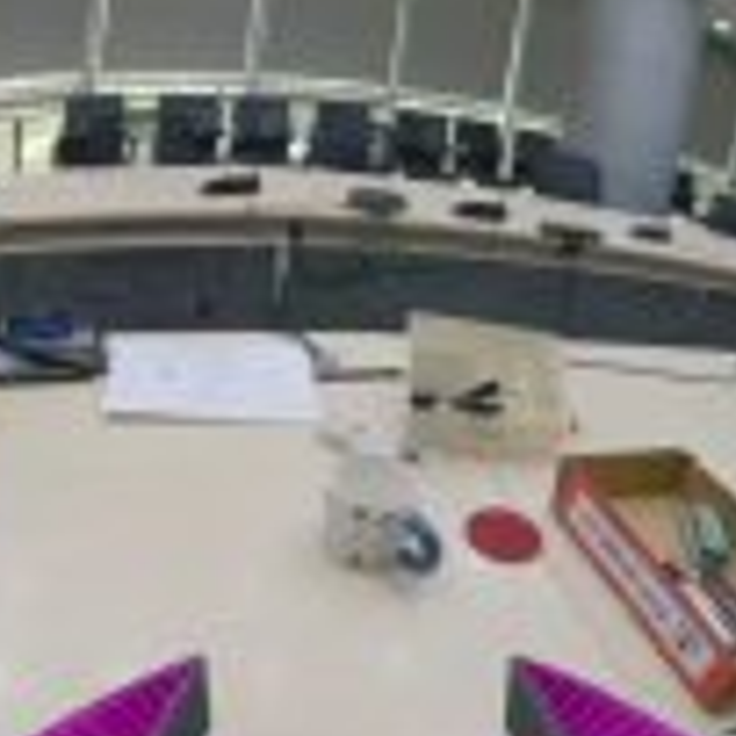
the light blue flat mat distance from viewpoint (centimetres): Not visible.
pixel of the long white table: column 169, row 602
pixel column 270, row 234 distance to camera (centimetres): 200.6
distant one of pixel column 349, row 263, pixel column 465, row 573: pixel column 349, row 263
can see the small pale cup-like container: Y.
